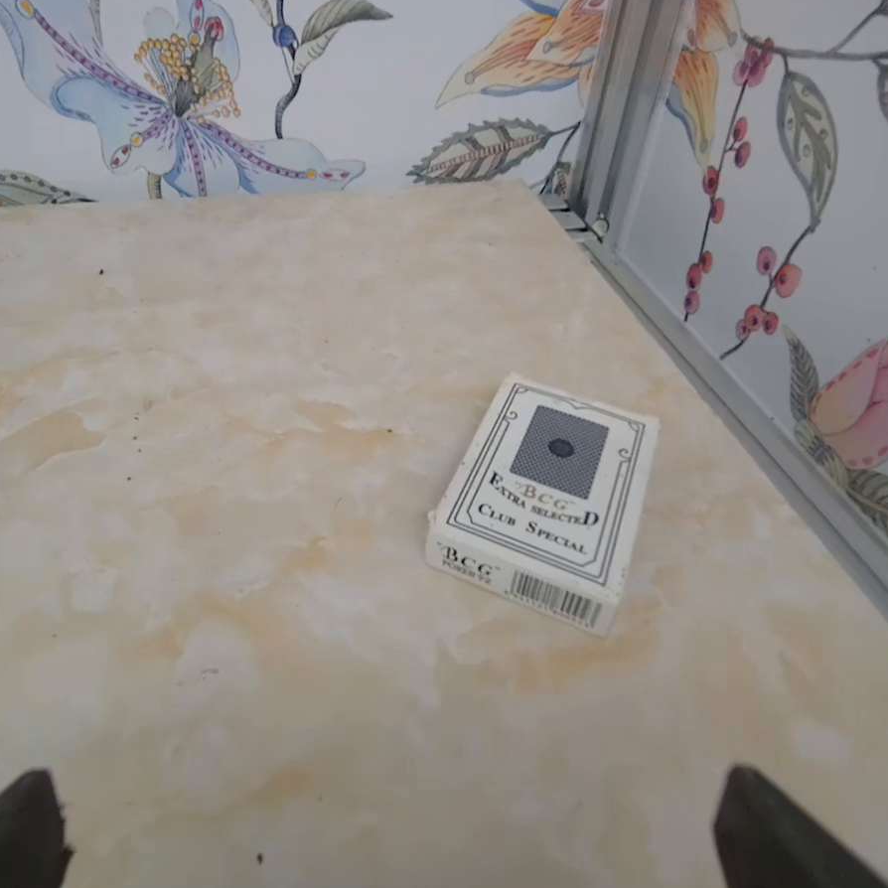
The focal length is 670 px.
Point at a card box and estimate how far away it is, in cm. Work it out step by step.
Pixel: (545, 499)
Edge pixels: (453, 475), (636, 529)
Span in the image = sqrt((636 - 453)^2 + (529 - 475)^2) = 191 px
Physical span ≈ 6.6 cm
Distance = focal length * physical span / span in the image = 670 * 6.6 / 191 = 23.2 cm
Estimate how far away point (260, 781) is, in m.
0.185
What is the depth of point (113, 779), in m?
0.183
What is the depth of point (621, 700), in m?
0.206
